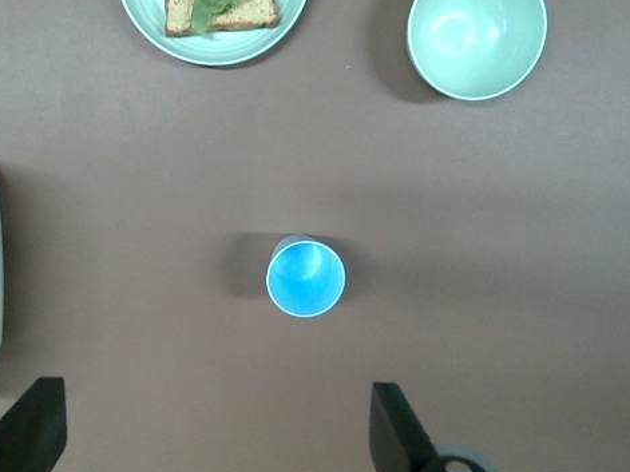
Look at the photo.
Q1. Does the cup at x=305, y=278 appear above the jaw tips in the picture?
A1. Yes.

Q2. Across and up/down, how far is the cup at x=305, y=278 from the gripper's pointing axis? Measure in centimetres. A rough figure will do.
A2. Right 7 cm, down 5 cm.

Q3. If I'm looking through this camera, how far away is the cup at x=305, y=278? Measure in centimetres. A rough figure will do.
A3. 59 cm.

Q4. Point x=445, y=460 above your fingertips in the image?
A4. No.

